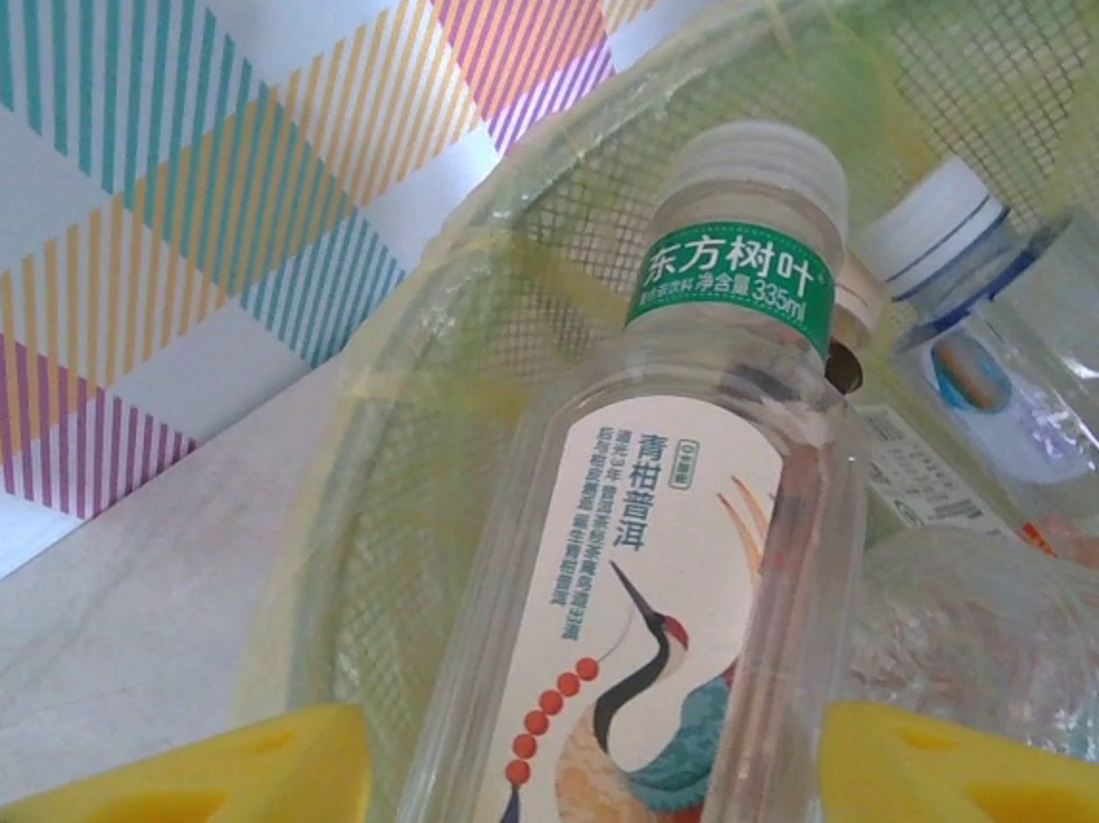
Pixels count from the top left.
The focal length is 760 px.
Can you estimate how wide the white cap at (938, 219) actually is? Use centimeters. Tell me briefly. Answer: A gripper closing on the white cap at (938, 219) needs an opening of about 1.8 centimetres.
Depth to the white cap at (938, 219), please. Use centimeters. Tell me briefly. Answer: The depth of the white cap at (938, 219) is 17.5 centimetres.
